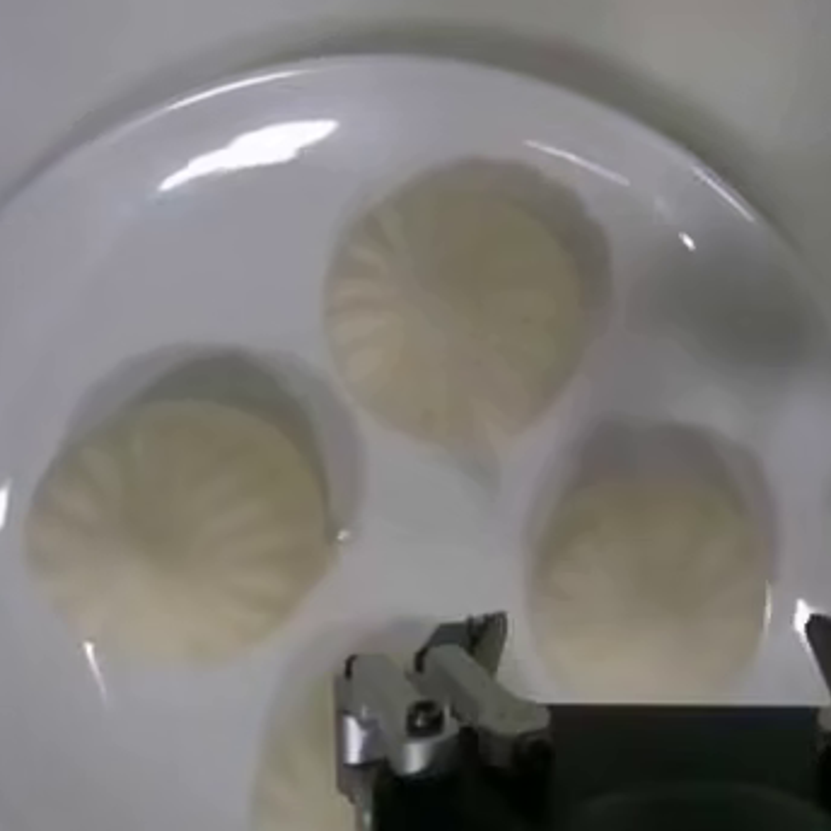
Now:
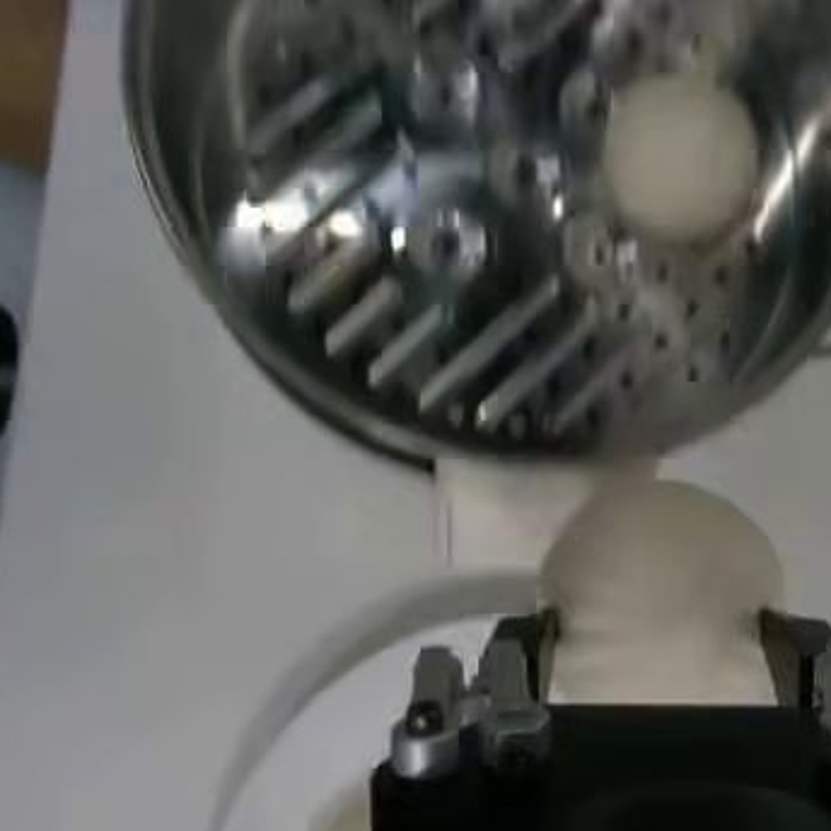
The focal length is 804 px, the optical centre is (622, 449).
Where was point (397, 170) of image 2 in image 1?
out of view
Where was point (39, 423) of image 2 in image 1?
out of view
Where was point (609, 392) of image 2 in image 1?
out of view
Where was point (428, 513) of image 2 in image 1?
out of view
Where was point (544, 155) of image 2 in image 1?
out of view
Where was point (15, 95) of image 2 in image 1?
out of view
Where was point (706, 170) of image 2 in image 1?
out of view
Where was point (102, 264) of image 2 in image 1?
out of view
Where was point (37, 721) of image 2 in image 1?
out of view
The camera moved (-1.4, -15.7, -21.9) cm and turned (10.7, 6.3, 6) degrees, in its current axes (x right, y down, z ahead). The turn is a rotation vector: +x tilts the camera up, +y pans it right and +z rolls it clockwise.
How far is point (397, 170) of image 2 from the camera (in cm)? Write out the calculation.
In image 1: out of view, so can't triangulate
Depth by eye ≈ 36.3 cm
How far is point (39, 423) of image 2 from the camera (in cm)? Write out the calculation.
In image 1: out of view, so can't triangulate
Depth by eye ≈ 44.1 cm
